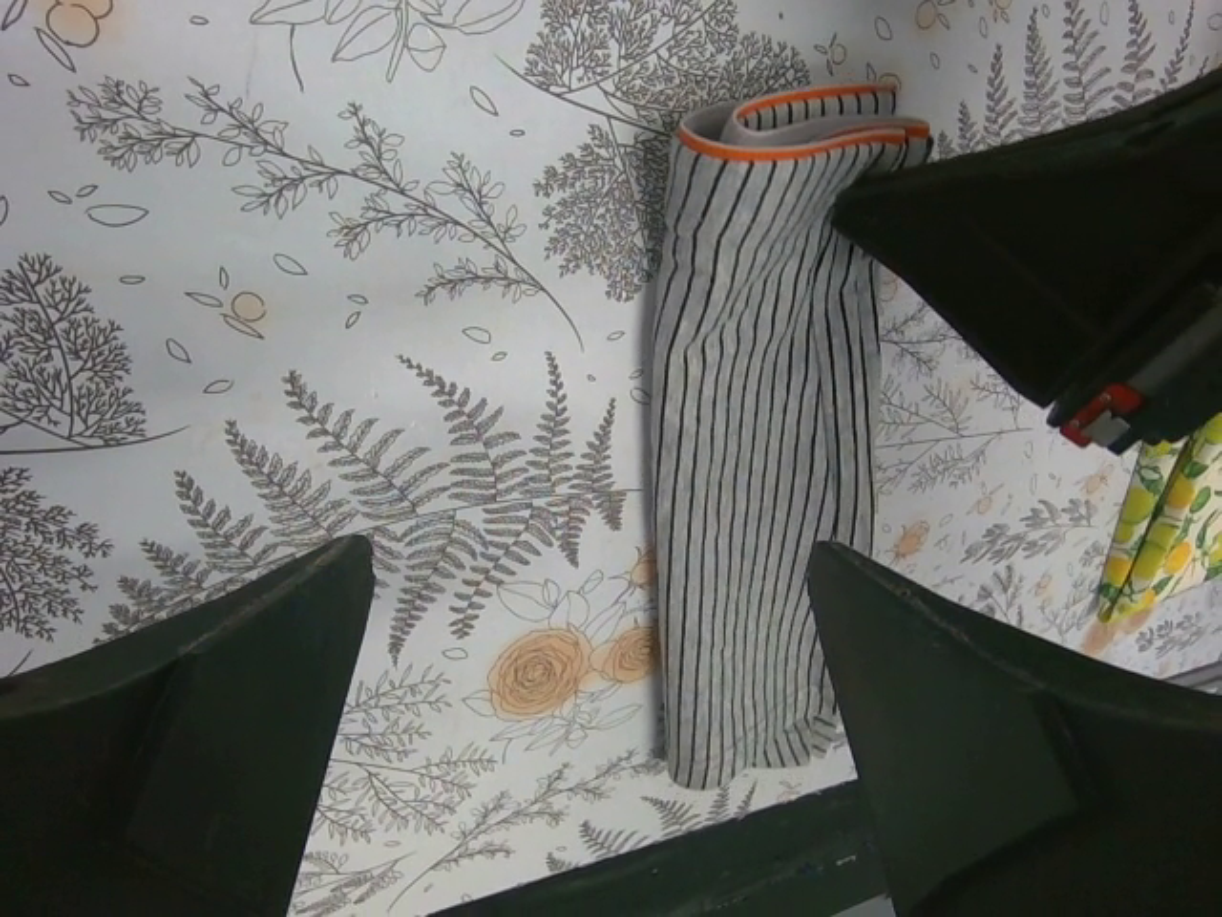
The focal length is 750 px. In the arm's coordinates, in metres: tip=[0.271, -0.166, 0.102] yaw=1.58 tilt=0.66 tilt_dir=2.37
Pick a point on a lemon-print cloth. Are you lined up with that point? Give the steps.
Lemon-print cloth: at (1165, 553)
Where the gripper would land if lowered straight down: (453, 422)
Error right in the image ≈ 0.404 m
Error up in the image ≈ -0.142 m
Image right, in the arm's axes = (cos(yaw), sin(yaw)) = (cos(1.58), sin(1.58)) = (-0.009, 1.000)
Image up, in the arm's axes = (-sin(yaw), cos(yaw)) = (-1.000, -0.009)
Move = error right * image right + error up * image up = 0.404 * (-0.009, 1.000) + (-0.142) * (-1.000, -0.009) = (0.138, 0.405) m
Goal = tip + move = (0.271, -0.166) + (0.138, 0.405) = (0.409, 0.239) m
Length of the move = sqrt(0.138^2 + 0.405^2) = 0.428 m
Lined up (within 0.02 m)? 0.428 >= 0.02, so no
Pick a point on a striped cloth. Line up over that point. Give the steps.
Striped cloth: at (766, 325)
Where the gripper would land if lowered straight down: (453, 422)
Error right in the image ≈ 0.098 m
Error up in the image ≈ 0.021 m
Image right, in the arm's axes = (cos(yaw), sin(yaw)) = (cos(1.58), sin(1.58)) = (-0.009, 1.000)
Image up, in the arm's axes = (-sin(yaw), cos(yaw)) = (-1.000, -0.009)
Move = error right * image right + error up * image up = 0.098 * (-0.009, 1.000) + 0.021 * (-1.000, -0.009) = (-0.022, 0.098) m
Goal = tip + move = (0.271, -0.166) + (-0.022, 0.098) = (0.249, -0.068) m
Length of the move = sqrt((-0.022)^2 + 0.098^2) = 0.100 m
Lined up to begin with (within 0.02 m)? 0.100 >= 0.02, so no
